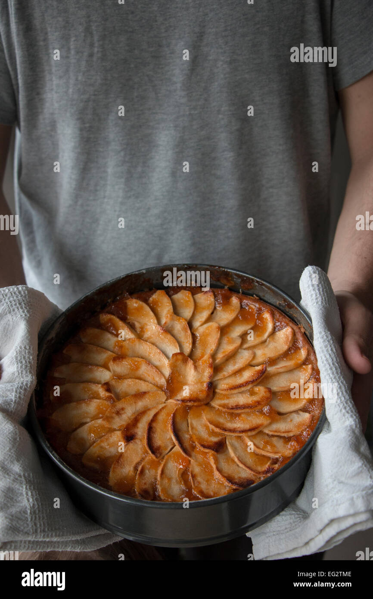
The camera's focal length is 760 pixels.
- longest dimension the caramelized apple slice at (234, 420)
(in centimetres) A rough figure will do.
= 5
- How far is the caramelized apple slice at (234, 420) located from the apple tart at (182, 395)? (in centimetres) A rough figure will do.
= 5
- Please check if the apple tart at (182, 395)'s width goes beyond 12 centimeters. Reply YES or NO.
= YES.
- 10 centimeters of clearance, enough for the metal cake tin at (175, 513)? Reply YES or NO.
= NO.
- Which is at a greater distance from the camera, the metal cake tin at (175, 513) or the apple tart at (182, 395)?
= apple tart
